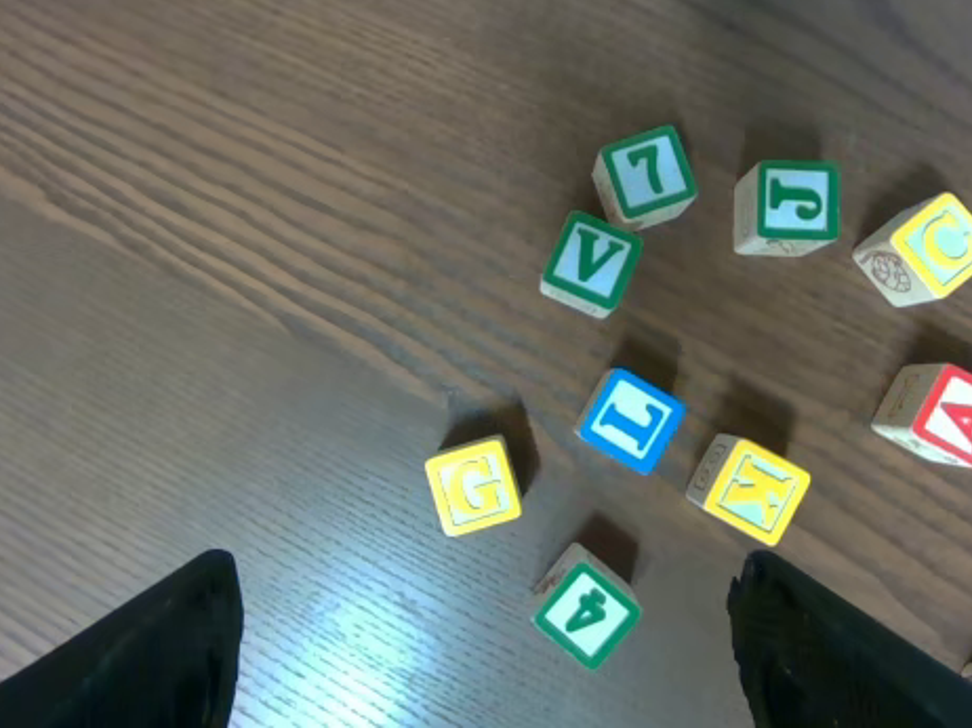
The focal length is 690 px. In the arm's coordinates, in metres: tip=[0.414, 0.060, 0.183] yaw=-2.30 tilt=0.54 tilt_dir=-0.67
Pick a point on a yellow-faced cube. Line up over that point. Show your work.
Yellow-faced cube: at (472, 484)
Spot straight below the gripper: (492, 477)
Offset right in the image ≈ -0.008 m
Offset up in the image ≈ -0.003 m
Image right, in the arm's axes = (cos(yaw), sin(yaw)) = (cos(-2.30), sin(-2.30)) = (-0.666, -0.746)
Image up, in the arm's axes = (-sin(yaw), cos(yaw)) = (0.746, -0.666)
Move = offset right × image right + offset up × image up = -0.008 × (-0.666, -0.746) + (-0.003) × (0.746, -0.666) = (0.003, 0.008) m
Target = tip + move = (0.414, 0.060) + (0.003, 0.008) = (0.417, 0.068) m
Distance to move = √(0.003² + 0.008²) = 0.009 m
Already lined up (within 0.02 m)? 0.009 < 0.02, so yes
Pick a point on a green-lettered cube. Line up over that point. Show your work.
Green-lettered cube: at (590, 268)
Spot straight below the gripper: (492, 477)
Offset right in the image ≈ 0.036 m
Offset up in the image ≈ 0.078 m
Image right, in the arm's axes = (cos(yaw), sin(yaw)) = (cos(-2.30), sin(-2.30)) = (-0.666, -0.746)
Image up, in the arm's axes = (-sin(yaw), cos(yaw)) = (0.746, -0.666)
Move = offset right × image right + offset up × image up = 0.036 × (-0.666, -0.746) + 0.078 × (0.746, -0.666) = (0.034, -0.079) m
Target = tip + move = (0.414, 0.060) + (0.034, -0.079) = (0.448, -0.019) m
Distance to move = √(0.034² + (-0.079)²) = 0.086 m
Already lined up (within 0.02 m)? 0.086 ≥ 0.02, so no
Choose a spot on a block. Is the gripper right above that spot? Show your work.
Block: at (930, 247)
Spot straight below the gripper: (492, 477)
Offset right in the image ≈ 0.161 m
Offset up in the image ≈ 0.086 m
Image right, in the arm's axes = (cos(yaw), sin(yaw)) = (cos(-2.30), sin(-2.30)) = (-0.666, -0.746)
Image up, in the arm's axes = (-sin(yaw), cos(yaw)) = (0.746, -0.666)
Move = offset right × image right + offset up × image up = 0.161 × (-0.666, -0.746) + 0.086 × (0.746, -0.666) = (-0.043, -0.177) m
Target = tip + move = (0.414, 0.060) + (-0.043, -0.177) = (0.371, -0.117) m
Distance to move = √((-0.043)² + (-0.177)²) = 0.182 m
Lined up (within 0.02 m)? 0.182 ≥ 0.02, so no
